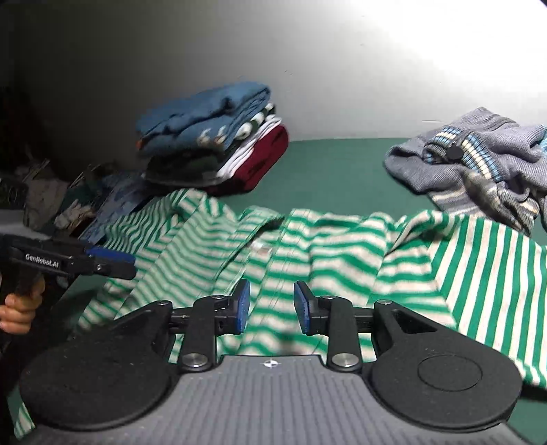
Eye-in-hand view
> The green tabletop at (x=335, y=171): how much farther than the green-and-white striped garment at (x=308, y=247) in cm?
approximately 14.2 cm
> Depth estimate for the loose grey striped garment at (x=480, y=160), please. Use cm.
approximately 25.0 cm
> Range to the surface at (x=139, y=112) in cm?
approximately 69.3 cm
> Depth estimate for the surface at (x=488, y=181), please. Use cm.
approximately 21.5 cm
> Compared with the surface at (x=237, y=50), is the surface at (x=188, y=287) farther from the camera?
no
